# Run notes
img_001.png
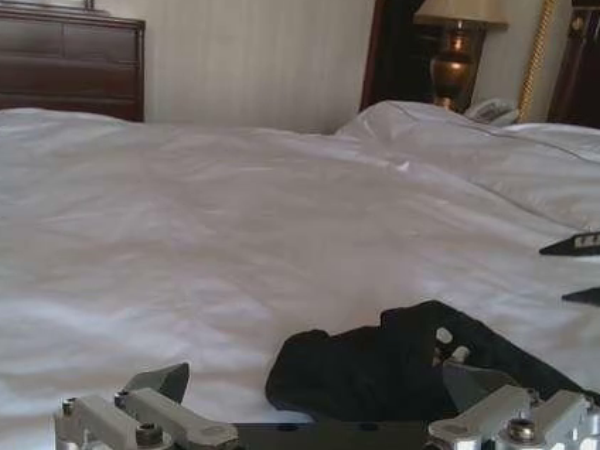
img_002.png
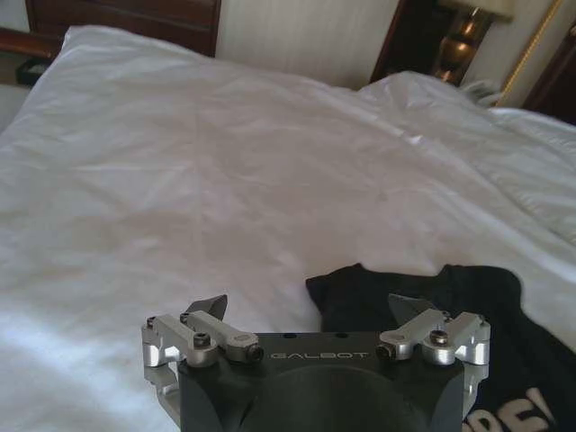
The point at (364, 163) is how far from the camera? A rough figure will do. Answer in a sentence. The camera is 0.8 m from the point at (364, 163).
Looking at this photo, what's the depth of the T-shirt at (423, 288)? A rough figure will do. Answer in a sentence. That's 0.5 m.
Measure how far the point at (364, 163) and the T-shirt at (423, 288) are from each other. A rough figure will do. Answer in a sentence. The distance is about 0.4 m.
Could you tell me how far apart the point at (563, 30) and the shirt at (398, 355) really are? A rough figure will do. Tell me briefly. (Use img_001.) Close to 2.3 m.
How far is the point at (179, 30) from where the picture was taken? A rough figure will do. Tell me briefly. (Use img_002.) Close to 2.4 m.
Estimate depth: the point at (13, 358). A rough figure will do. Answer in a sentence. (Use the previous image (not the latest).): The depth is 0.5 m.
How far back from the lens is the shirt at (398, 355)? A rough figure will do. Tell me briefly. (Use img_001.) About 0.5 m from the camera.
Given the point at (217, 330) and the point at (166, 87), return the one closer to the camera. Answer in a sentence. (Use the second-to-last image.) The point at (217, 330) is closest.
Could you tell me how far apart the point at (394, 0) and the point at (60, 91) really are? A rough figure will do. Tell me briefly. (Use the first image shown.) About 2.1 m, straight-line.
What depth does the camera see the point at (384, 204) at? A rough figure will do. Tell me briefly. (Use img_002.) About 0.7 m.
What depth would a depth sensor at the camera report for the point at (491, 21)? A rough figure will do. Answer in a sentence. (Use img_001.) I'd estimate 2.5 m.
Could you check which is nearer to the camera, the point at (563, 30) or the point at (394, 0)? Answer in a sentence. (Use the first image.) The point at (563, 30) sits closer.
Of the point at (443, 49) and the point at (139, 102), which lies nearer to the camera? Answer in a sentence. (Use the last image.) It looks like the point at (139, 102) is nearer.
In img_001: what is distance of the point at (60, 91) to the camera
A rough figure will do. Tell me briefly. Roughly 2.8 m.
